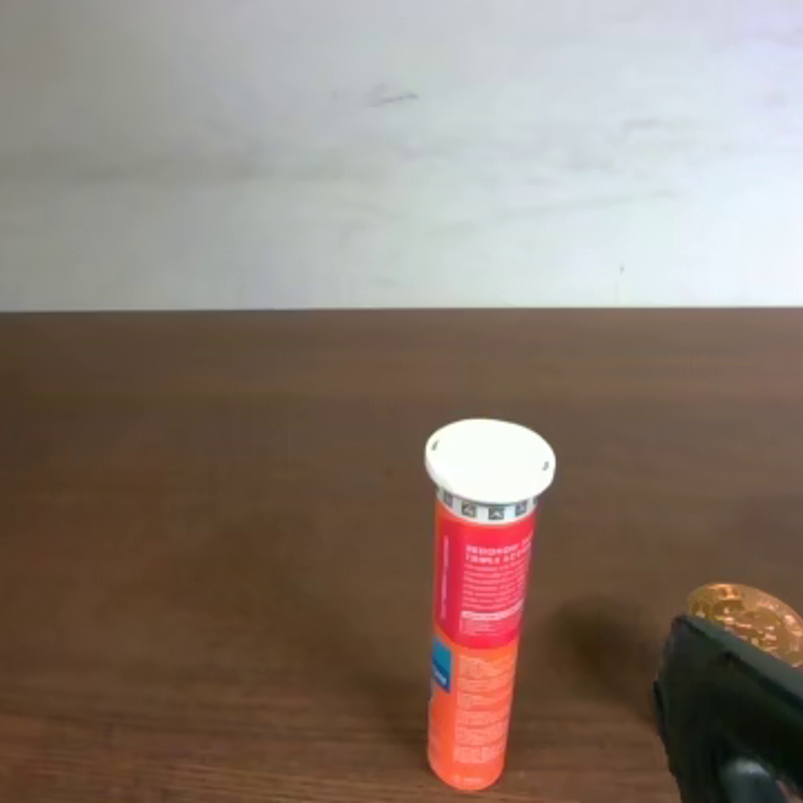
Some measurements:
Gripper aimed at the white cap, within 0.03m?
no
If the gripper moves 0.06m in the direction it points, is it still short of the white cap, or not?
yes
